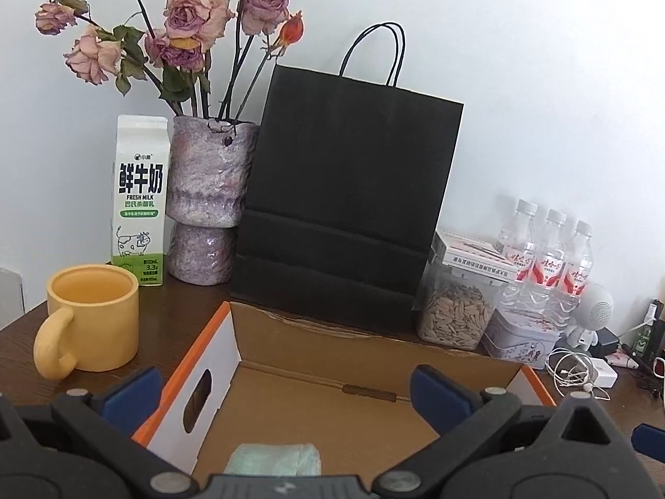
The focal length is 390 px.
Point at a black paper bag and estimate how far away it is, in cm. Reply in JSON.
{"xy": [351, 159], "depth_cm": 48.0}
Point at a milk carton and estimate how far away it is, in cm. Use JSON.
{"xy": [141, 164], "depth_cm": 46.6}
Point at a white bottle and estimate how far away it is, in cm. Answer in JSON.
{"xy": [578, 249], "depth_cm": 51.9}
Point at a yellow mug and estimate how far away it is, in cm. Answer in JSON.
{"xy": [89, 332], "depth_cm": 32.2}
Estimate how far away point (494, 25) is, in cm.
46.4
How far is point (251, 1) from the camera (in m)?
0.357
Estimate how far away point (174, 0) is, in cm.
34.7
